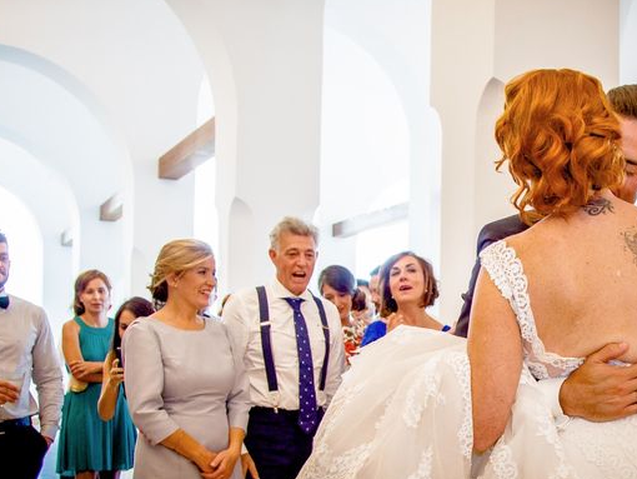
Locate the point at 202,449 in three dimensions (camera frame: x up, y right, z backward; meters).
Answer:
(-0.79, -0.44, -3.07)

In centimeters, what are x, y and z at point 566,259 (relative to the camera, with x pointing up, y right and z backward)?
(-4, 50, -159)

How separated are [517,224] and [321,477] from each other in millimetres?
770

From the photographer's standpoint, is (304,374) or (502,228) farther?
(304,374)

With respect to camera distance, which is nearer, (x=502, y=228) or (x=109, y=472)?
(x=502, y=228)

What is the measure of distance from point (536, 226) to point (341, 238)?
40.2 feet

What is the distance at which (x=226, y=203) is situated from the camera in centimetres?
525

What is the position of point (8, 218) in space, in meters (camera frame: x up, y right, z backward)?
(0.48, -6.92, -18.18)

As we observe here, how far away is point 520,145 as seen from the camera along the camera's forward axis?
159 centimetres

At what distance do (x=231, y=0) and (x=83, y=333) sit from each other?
2356 mm

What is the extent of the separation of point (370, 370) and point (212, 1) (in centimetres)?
386

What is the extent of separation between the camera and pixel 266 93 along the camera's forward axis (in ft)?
17.2

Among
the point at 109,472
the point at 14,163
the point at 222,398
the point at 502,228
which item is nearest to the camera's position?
the point at 502,228

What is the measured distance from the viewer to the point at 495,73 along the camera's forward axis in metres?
3.46

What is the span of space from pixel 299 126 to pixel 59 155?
706cm

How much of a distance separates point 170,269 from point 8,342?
1.14 metres

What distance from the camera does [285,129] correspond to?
5.26 meters

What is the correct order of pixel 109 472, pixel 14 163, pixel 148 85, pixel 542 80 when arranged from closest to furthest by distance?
pixel 542 80
pixel 109 472
pixel 148 85
pixel 14 163

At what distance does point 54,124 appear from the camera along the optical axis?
36.3 ft

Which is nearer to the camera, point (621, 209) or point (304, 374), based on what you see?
point (621, 209)

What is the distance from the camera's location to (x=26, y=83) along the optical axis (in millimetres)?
10351

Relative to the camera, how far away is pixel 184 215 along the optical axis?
8.55 m

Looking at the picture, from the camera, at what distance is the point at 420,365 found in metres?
1.73
